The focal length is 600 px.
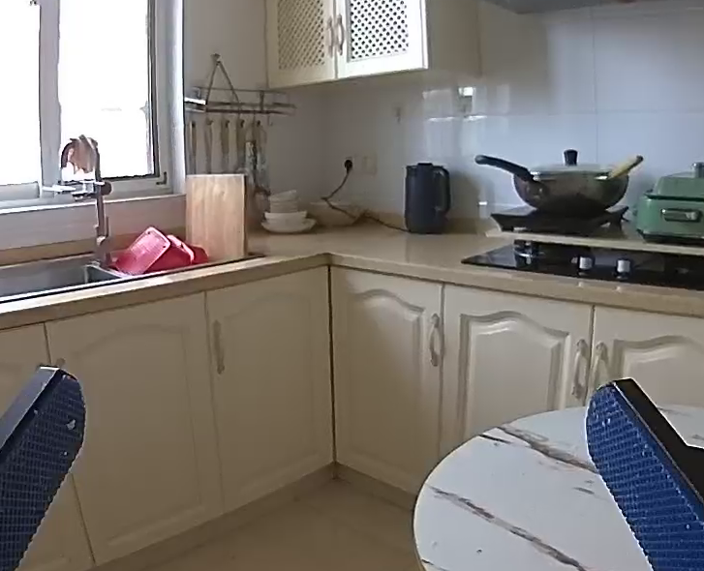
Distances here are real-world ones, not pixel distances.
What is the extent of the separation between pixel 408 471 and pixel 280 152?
1368mm

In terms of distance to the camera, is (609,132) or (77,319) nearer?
(77,319)

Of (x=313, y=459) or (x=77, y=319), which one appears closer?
(x=77, y=319)

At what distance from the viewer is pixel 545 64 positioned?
2020 millimetres

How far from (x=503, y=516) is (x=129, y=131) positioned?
2074 millimetres

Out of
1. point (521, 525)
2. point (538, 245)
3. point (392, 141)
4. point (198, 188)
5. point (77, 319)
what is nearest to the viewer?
point (521, 525)

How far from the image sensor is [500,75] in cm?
214.7

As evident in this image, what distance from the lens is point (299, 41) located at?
2356mm

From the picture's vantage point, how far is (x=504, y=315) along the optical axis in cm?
160.5

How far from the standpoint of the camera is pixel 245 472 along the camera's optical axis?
6.121 ft

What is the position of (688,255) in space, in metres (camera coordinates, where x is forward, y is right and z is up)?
(1.378, 0.800, 0.055)

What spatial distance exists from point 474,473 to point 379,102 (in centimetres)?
209.2

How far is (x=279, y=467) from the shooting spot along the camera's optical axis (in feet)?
6.473

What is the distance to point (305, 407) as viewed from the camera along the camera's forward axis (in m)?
2.019

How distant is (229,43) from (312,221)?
775 mm

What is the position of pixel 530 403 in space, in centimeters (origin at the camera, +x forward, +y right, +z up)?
(159.3, 45.5, -30.8)

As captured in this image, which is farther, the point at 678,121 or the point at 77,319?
the point at 678,121

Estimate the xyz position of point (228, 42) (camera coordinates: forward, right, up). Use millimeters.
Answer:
(2352, -487, 943)

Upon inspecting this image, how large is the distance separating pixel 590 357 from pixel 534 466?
0.851 metres

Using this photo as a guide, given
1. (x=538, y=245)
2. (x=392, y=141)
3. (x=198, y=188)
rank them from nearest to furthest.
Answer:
1. (x=538, y=245)
2. (x=198, y=188)
3. (x=392, y=141)

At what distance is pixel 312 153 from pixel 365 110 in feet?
0.961

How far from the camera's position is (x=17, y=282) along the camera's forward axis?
1.512 m

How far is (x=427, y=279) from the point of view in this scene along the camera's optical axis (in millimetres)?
1755
